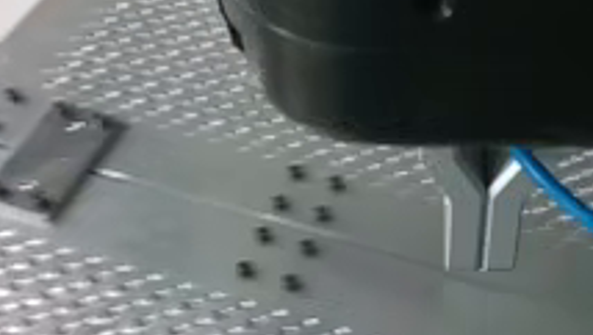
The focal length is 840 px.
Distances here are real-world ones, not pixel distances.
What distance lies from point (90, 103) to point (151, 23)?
0.101 metres

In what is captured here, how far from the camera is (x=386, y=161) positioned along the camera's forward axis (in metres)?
0.602

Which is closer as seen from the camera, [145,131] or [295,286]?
[295,286]

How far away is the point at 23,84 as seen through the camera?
2.150ft

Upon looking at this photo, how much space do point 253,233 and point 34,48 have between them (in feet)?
0.819

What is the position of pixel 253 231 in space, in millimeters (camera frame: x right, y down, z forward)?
(-28, 42, 558)

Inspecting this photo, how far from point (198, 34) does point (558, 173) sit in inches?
12.09

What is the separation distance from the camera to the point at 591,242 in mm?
549

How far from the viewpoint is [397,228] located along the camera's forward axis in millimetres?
558

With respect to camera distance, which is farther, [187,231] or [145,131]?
[145,131]

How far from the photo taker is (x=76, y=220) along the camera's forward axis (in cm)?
56.5

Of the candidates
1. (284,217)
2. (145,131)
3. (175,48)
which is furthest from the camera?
(175,48)

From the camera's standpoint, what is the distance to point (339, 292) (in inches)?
20.59

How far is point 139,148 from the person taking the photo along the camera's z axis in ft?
2.003

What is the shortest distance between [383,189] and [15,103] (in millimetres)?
270

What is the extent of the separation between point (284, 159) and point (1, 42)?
244 millimetres

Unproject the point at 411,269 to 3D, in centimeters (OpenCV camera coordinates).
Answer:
(7.3, 6.6, 53.4)

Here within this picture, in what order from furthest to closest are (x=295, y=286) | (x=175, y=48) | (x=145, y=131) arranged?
(x=175, y=48) > (x=145, y=131) > (x=295, y=286)

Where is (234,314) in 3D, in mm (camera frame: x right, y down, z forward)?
(-37, 88, 513)

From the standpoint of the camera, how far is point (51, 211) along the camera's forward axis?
567 mm

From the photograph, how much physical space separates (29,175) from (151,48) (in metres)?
0.153

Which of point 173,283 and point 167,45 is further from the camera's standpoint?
point 167,45

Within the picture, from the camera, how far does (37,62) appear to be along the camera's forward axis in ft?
2.204
